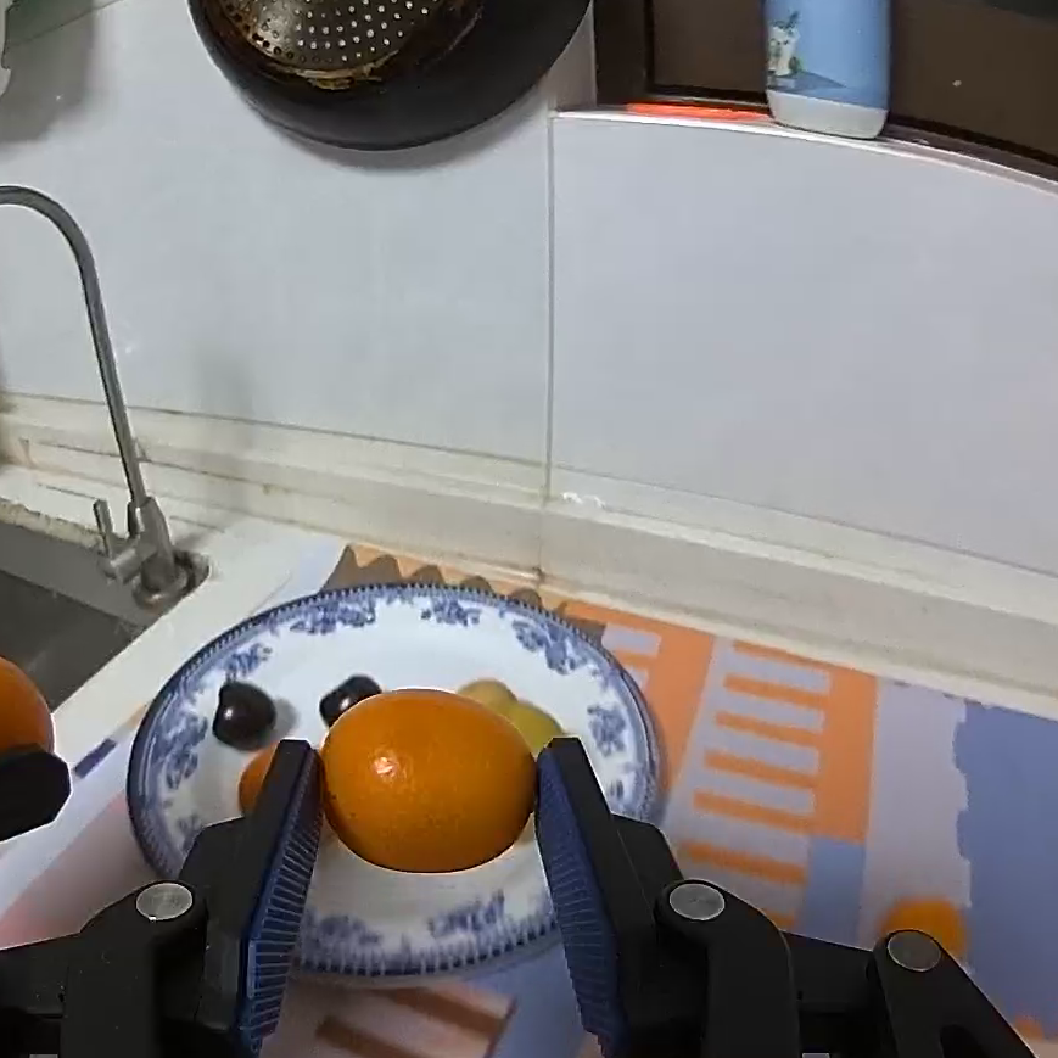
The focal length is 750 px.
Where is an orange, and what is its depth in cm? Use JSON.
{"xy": [426, 777], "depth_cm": 10.8}
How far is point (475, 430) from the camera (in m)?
0.41
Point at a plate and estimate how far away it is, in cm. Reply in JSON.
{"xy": [371, 921], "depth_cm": 23.3}
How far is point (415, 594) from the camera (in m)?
0.39
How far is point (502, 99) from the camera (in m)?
0.29
